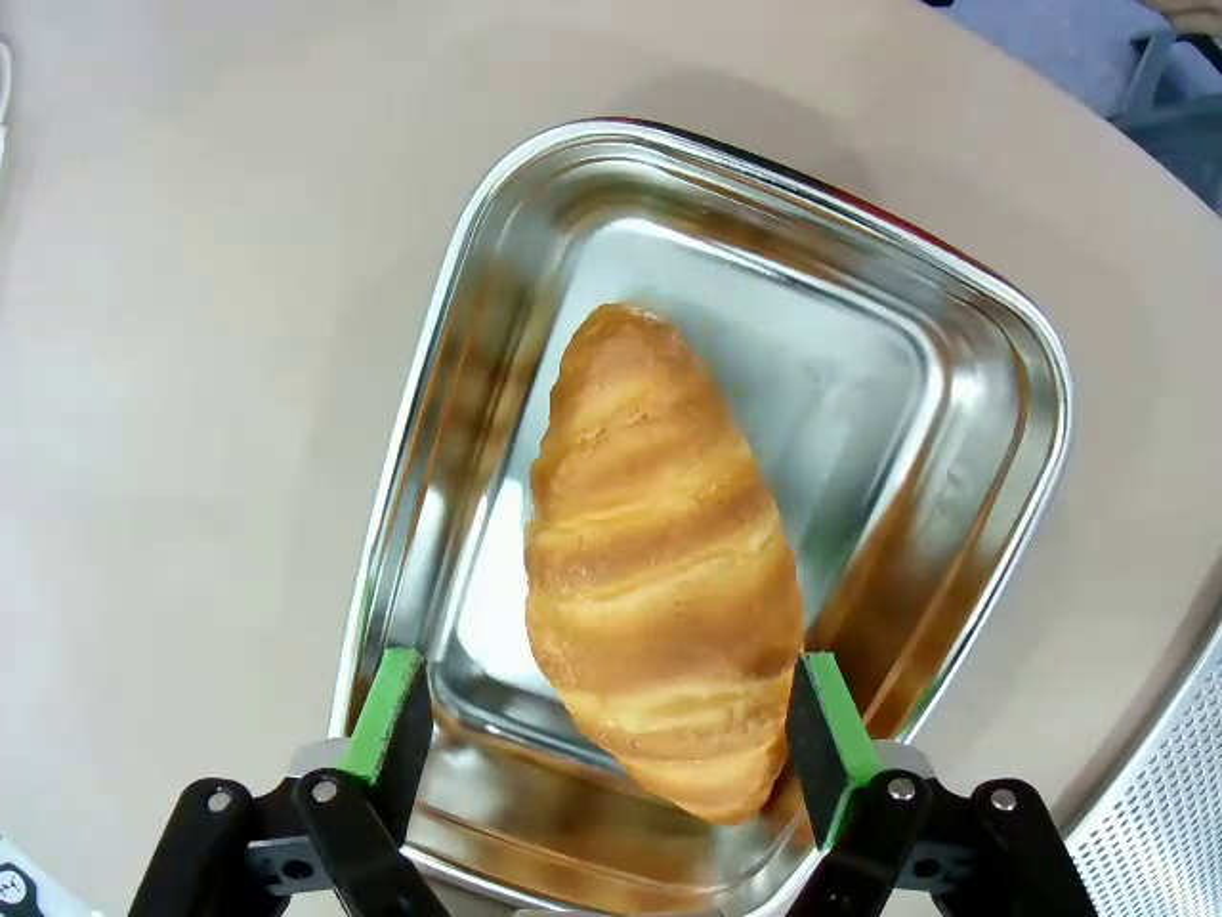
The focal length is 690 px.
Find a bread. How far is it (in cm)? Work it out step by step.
Pixel: (659, 583)
Endpoints: (526, 568), (793, 561)
Size in pixels = √((793 − 526)² + (568 − 561)²) = 267 px
True size ≈ 6.2 cm
Distance from the camera = focal length × true size / size in pixels = 690 × 6.2 / 267 = 16.0 cm
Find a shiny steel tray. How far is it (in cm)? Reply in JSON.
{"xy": [955, 383], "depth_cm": 16.2}
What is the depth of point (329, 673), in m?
0.22
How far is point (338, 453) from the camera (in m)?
0.19
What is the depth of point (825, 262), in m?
0.16
